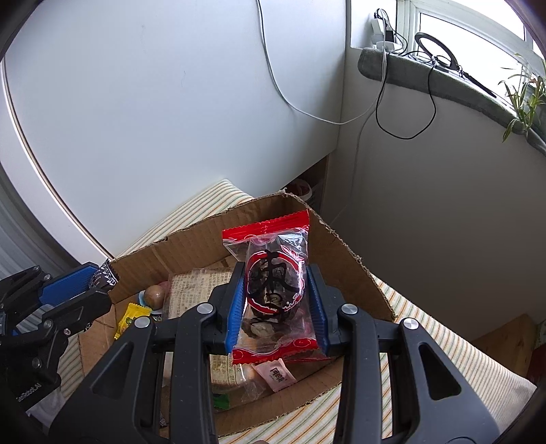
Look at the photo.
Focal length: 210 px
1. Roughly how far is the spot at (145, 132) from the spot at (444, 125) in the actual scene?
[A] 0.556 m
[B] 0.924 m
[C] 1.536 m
[A]
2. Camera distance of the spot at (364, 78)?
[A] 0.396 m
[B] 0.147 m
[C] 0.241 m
[A]
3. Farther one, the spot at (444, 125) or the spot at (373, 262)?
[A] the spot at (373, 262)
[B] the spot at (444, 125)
[A]
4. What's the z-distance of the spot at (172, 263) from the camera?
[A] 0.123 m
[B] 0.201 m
[B]
